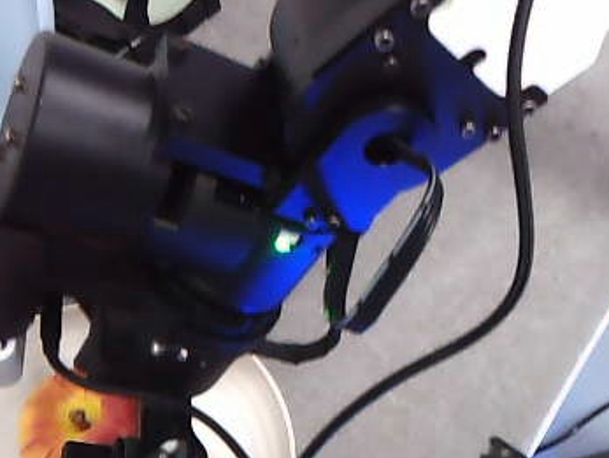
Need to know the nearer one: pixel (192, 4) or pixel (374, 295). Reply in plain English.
Going with pixel (374, 295).

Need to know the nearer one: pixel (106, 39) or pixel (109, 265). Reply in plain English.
Going with pixel (109, 265).

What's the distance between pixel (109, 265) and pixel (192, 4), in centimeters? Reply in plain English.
About 40.2 centimeters.

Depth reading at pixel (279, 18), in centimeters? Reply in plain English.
Pixel (279, 18) sits about 24.2 centimeters away.

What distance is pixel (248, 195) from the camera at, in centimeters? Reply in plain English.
Looks like 24.8 centimeters.

